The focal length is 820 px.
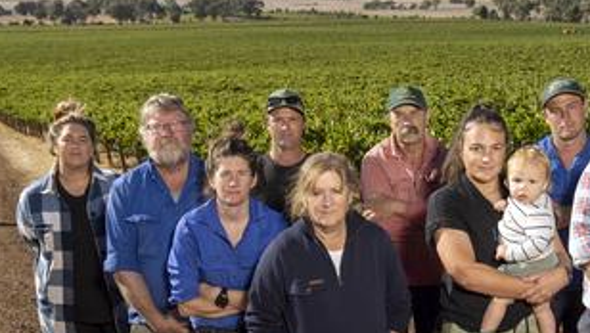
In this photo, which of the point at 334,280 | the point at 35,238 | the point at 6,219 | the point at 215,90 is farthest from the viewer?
the point at 215,90

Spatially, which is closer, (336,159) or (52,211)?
(336,159)

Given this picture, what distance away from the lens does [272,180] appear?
5024 mm

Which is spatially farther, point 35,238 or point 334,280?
point 35,238

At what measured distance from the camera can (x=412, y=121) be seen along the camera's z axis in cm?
489

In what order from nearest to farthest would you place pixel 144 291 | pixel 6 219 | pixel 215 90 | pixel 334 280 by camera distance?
pixel 334 280
pixel 144 291
pixel 6 219
pixel 215 90

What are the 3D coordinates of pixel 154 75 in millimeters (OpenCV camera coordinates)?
(-11487, -7438, 69554)

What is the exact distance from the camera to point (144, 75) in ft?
232

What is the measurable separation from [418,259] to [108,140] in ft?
82.1

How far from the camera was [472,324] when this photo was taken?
3931 millimetres

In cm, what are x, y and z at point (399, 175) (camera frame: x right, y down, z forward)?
(64, 5, 501)

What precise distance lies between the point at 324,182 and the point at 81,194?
2.12 meters

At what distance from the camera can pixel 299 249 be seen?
11.9ft

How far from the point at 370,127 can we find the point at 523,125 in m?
4.31

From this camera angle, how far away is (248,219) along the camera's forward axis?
410 cm

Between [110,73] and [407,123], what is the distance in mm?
73535

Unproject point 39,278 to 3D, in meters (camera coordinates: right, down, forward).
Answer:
(-1.62, 0.72, 5.36)

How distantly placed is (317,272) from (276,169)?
1596 mm

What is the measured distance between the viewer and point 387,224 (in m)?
5.01

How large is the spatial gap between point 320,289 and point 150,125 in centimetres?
146

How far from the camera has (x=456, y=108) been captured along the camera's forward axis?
83.5ft

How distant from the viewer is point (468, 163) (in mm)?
3941
